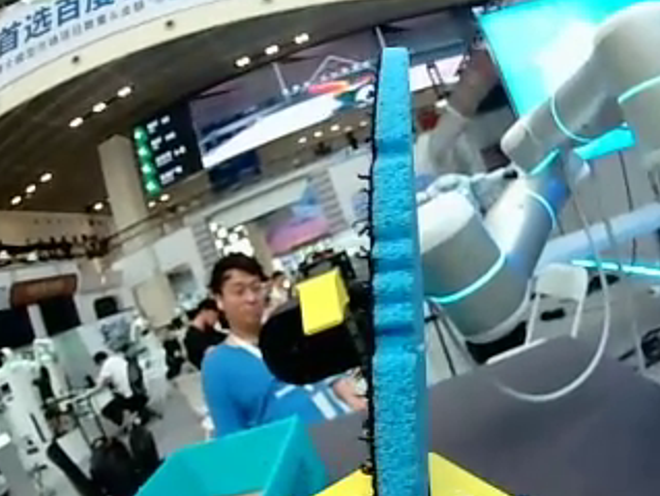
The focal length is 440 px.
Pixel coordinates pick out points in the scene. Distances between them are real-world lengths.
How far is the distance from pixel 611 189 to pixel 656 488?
4200 mm

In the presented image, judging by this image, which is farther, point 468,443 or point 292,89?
point 292,89

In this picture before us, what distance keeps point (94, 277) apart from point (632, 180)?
8.339 meters

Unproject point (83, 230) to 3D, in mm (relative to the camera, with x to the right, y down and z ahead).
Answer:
(-4830, -442, 7570)

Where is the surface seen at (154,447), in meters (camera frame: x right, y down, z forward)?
(-0.713, 0.738, 1.476)

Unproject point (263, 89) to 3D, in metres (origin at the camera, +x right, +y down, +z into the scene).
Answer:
(-1.099, -2.464, 6.509)

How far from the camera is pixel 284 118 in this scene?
6512 mm

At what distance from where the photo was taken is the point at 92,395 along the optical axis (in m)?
4.811

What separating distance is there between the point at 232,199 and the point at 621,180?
551.4 centimetres

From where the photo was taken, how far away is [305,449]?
749 millimetres

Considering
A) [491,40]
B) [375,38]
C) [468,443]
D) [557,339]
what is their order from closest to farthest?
[468,443] < [557,339] < [491,40] < [375,38]

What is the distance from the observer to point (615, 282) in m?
3.514

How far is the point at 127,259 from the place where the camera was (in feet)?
23.096

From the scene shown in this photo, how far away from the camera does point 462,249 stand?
1.519 ft

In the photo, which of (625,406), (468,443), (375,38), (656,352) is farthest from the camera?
(375,38)

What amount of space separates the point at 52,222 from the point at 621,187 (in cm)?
887.5

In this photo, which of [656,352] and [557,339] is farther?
[656,352]

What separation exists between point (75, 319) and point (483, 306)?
7958 mm

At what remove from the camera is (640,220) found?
2145 mm

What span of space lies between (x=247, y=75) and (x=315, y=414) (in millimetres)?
6231

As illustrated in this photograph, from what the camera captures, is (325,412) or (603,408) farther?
(325,412)

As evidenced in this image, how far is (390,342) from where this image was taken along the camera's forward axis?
6.2 centimetres

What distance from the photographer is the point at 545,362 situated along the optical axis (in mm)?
903
